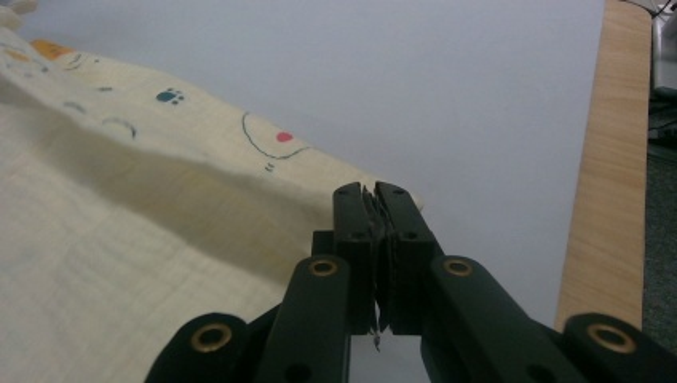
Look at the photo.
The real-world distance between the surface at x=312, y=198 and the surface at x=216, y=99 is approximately 10 centimeters.
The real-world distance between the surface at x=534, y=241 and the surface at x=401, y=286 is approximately 11 centimeters.
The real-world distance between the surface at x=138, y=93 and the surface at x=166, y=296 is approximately 13 centimeters.
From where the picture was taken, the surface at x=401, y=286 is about 8 centimeters away.
